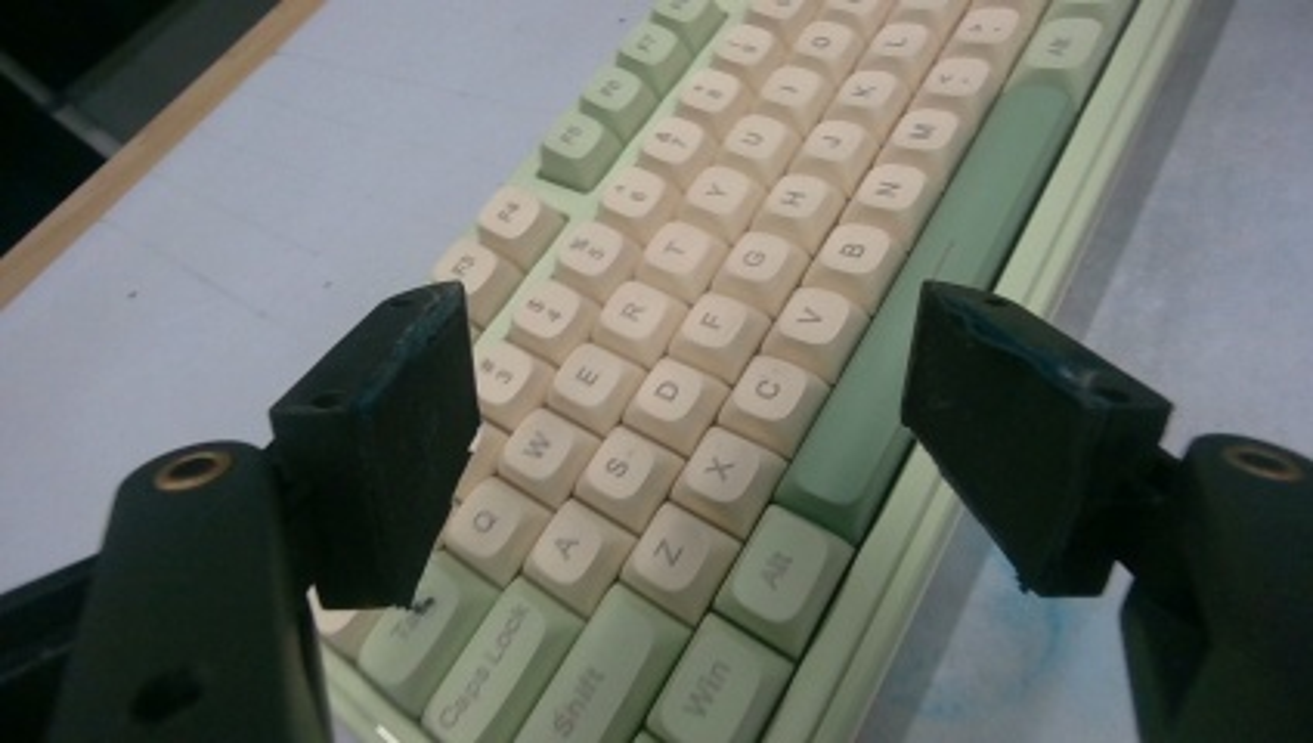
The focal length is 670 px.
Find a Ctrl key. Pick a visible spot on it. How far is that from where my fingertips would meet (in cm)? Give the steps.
Where the fingertips would meet: at (687, 343), depth ≈ 10.8 cm
Ctrl key: at (503, 670), depth ≈ 12.3 cm
Ahead = object depth - fingertip depth = 12.3 - 10.8 = 1.5 cm
Right of the fingertips ≈ -3.3 cm
Down from the fingertips ≈ 5.9 cm
Distance = √(ahead² + right² + down²) = √(1.5² + (-3.3)² + 5.9²) = 6.9 cm
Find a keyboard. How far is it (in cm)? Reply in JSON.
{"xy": [812, 153], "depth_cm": 16.3}
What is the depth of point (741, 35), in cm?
18.6
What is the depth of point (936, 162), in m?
0.15
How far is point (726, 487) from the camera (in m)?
0.13
